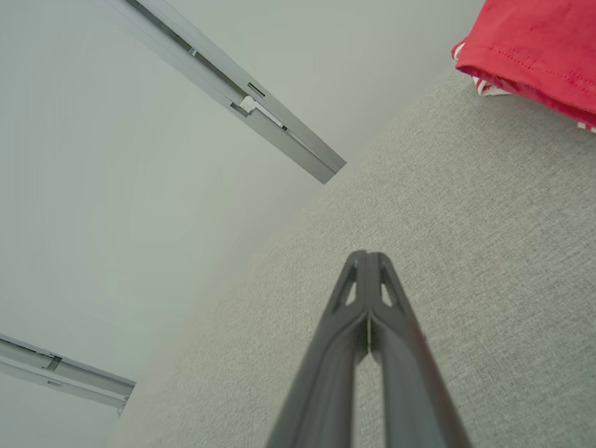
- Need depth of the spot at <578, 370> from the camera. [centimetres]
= 11.8
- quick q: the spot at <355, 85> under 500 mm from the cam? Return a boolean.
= false
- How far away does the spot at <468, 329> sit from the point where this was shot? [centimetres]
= 16.4
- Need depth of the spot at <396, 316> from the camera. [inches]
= 2.9
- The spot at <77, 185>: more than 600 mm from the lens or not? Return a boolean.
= true
